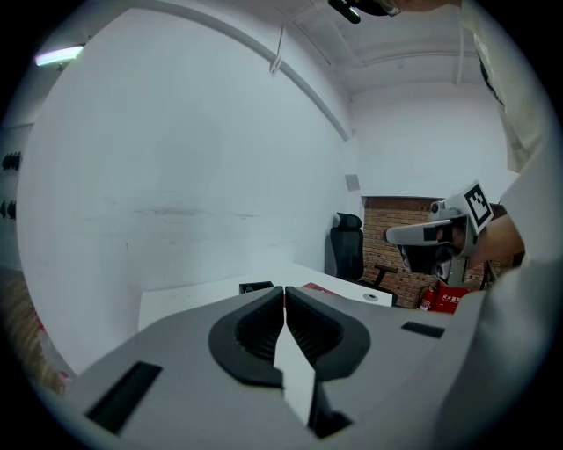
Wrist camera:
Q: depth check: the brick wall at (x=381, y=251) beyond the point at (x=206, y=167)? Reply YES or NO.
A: YES
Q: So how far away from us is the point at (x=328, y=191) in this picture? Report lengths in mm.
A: 1130 millimeters
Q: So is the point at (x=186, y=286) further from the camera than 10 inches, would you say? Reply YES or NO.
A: YES
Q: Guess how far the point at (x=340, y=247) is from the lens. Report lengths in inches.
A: 44.1 inches
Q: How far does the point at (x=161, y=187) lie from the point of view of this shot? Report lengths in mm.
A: 339 millimeters
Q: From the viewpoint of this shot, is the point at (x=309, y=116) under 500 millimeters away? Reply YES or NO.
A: NO
